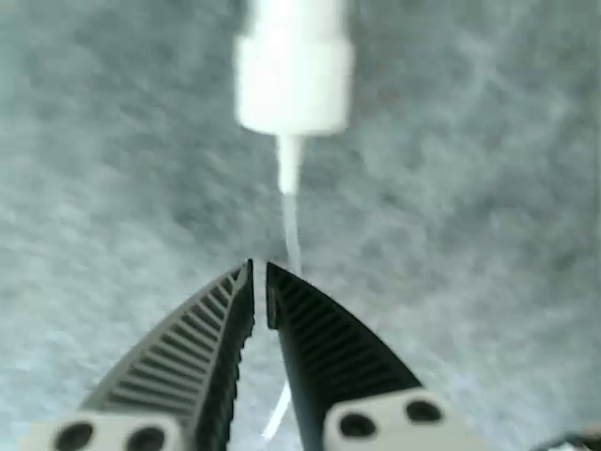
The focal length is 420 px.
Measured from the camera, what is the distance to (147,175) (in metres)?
0.106

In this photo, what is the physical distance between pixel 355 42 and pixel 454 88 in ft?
0.092

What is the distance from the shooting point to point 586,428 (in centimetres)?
18.8

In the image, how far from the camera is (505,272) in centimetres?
13.7

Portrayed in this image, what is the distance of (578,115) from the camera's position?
0.113 m

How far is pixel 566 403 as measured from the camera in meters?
0.179

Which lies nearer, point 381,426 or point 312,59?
point 381,426

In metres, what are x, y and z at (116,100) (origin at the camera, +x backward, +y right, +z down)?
(-0.097, -0.042, -0.030)

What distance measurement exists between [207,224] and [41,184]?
41 millimetres

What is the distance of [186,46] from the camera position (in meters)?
0.094

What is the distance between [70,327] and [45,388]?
2.8 cm

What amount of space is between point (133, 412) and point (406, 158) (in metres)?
0.086

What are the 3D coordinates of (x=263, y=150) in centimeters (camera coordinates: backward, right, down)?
(-10.7, -0.9, -2.0)

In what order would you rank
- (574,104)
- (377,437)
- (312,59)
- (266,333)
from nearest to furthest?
1. (377,437)
2. (312,59)
3. (574,104)
4. (266,333)

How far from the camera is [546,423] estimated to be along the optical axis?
0.185m

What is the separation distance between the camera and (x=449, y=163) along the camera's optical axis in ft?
0.378

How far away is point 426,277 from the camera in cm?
13.4

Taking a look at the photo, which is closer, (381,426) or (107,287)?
(381,426)

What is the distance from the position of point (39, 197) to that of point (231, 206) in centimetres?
4.7

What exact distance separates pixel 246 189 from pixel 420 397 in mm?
64

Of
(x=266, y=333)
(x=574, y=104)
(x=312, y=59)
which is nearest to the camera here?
(x=312, y=59)

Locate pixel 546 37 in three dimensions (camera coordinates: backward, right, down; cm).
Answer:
(-10.2, 5.9, -4.6)

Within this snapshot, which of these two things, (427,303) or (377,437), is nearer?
(377,437)
